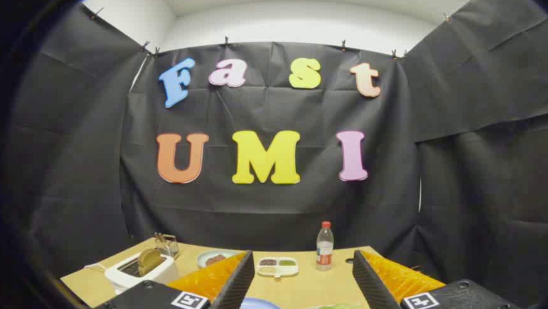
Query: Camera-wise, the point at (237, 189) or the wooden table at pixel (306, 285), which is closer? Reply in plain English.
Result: That would be the wooden table at pixel (306, 285).
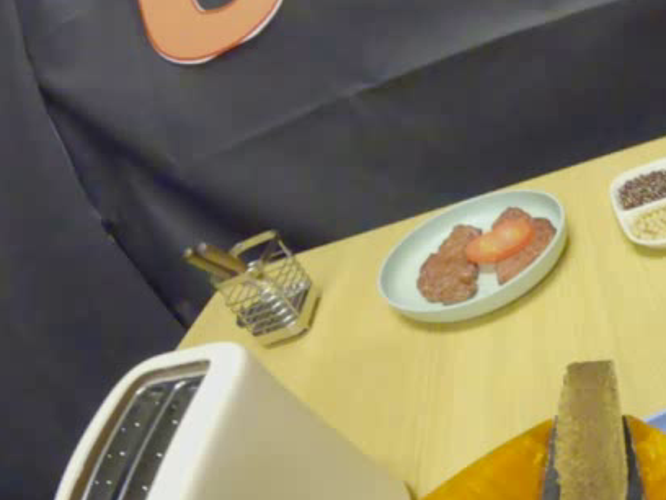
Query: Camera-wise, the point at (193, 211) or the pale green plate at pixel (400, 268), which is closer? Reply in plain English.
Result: That would be the pale green plate at pixel (400, 268).
